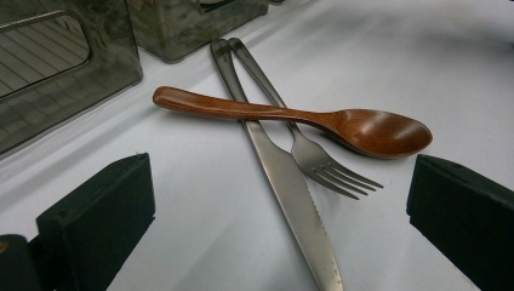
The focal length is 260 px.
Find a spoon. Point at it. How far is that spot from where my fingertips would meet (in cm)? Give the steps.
Where the fingertips would meet: pixel (279, 162), depth ≈ 11.4 cm
Spoon: pixel (381, 133), depth ≈ 17.4 cm
Forward = object depth - fingertip depth = 17.4 - 11.4 = 6.0 cm
Right of the fingertips ≈ 7.3 cm
Down from the fingertips ≈ -1.5 cm
Total distance = sqrt(forward^2 + right^2 + down^2) = sqrt(6.0^2 + 7.3^2 + (-1.5)^2) = 9.6 cm
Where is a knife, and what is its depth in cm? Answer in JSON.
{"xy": [284, 175], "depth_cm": 15.5}
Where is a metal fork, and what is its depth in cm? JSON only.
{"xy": [325, 171], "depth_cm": 16.0}
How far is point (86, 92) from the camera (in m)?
0.17
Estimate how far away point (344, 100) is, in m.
0.21
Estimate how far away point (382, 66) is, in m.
0.26
